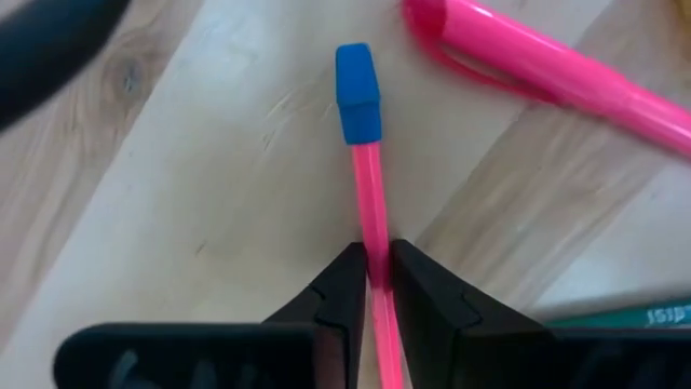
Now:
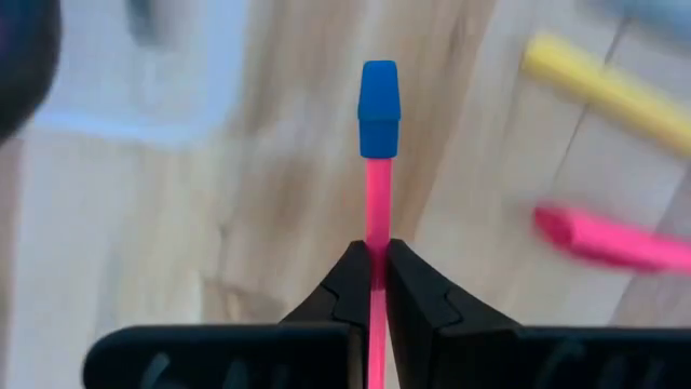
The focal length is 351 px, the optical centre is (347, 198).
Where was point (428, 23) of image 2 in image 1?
out of view
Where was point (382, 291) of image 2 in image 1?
on the gripper
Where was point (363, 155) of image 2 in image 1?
moved
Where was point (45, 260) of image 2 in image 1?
out of view
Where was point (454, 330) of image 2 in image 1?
on the gripper
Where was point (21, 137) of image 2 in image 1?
out of view
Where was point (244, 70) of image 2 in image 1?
out of view
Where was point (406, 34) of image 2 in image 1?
out of view
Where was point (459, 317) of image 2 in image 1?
on the gripper
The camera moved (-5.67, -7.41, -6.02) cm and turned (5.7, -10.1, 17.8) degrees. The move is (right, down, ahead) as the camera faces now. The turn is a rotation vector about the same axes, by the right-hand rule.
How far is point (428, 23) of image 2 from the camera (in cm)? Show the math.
Same point in image 1: out of view, so can't triangulate
Depth by eye ≈ 12.9 cm
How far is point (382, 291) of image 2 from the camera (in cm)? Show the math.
Same point in image 1: it moves with the camera, so can't triangulate
Depth by eye ≈ 9.4 cm
